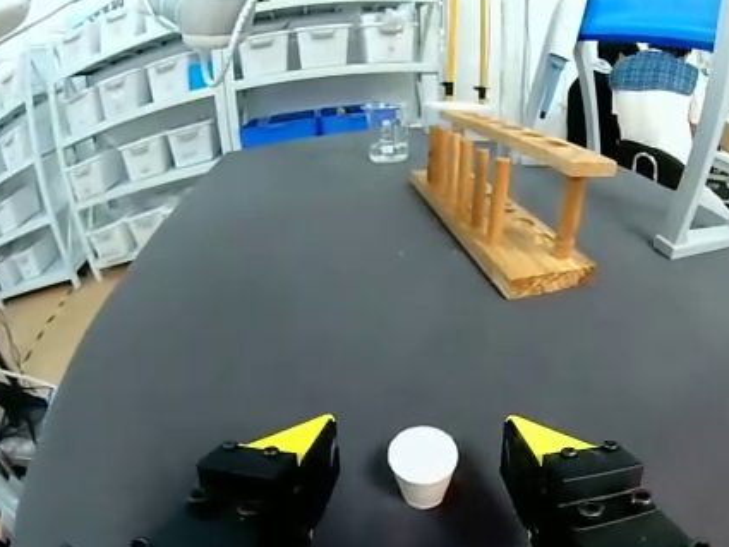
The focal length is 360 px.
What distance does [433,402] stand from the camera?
0.147 metres

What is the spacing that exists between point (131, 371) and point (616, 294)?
1.013 ft

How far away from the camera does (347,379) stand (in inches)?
6.47

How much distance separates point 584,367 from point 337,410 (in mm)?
119

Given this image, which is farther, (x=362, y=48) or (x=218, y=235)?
(x=362, y=48)

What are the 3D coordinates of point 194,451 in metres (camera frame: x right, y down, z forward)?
(-0.078, 0.076, 0.133)

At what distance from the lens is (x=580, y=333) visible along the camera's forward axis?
169 mm

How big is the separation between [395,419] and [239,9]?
47.1 centimetres

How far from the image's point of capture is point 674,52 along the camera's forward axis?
786 millimetres

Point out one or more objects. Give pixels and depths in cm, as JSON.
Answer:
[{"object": "stopper", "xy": [424, 472], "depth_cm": 9.3}]

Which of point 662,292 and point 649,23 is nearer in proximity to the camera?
point 662,292

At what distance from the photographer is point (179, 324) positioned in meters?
0.214

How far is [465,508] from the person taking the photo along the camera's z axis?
0.103 m

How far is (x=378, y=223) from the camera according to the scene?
1.040 ft

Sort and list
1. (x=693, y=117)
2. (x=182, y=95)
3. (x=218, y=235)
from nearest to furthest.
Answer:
(x=218, y=235)
(x=693, y=117)
(x=182, y=95)

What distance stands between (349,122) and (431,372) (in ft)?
5.954

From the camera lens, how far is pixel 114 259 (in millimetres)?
1958

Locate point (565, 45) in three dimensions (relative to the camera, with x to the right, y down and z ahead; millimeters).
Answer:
(231, -289, 330)
